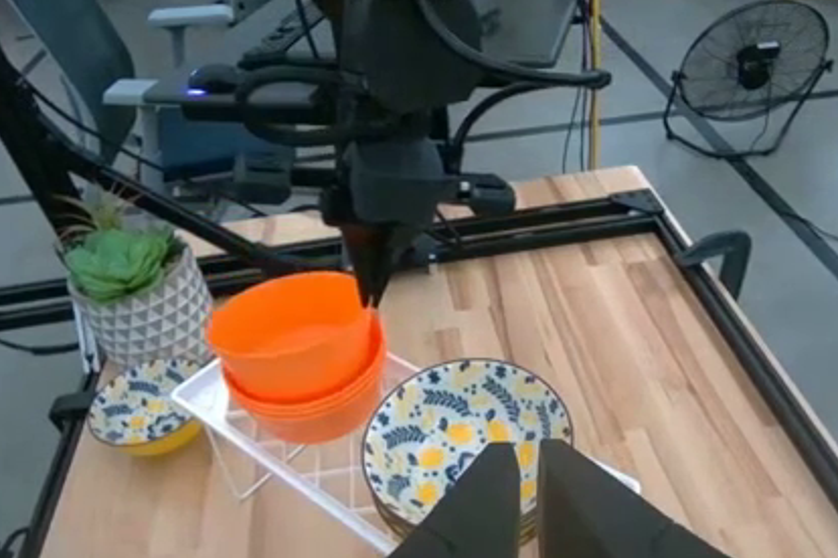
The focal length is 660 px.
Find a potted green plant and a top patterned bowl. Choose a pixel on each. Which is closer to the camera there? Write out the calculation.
Potted green plant: at (136, 284), depth ~ 67.6 cm
Top patterned bowl: at (474, 403), depth ~ 43.1 cm
Depths: 43.1 < 67.6
Closer: top patterned bowl
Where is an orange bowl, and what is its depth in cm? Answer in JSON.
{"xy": [298, 373], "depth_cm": 45.5}
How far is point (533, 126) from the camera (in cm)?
299.3
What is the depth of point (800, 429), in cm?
63.5
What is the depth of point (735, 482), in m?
0.609
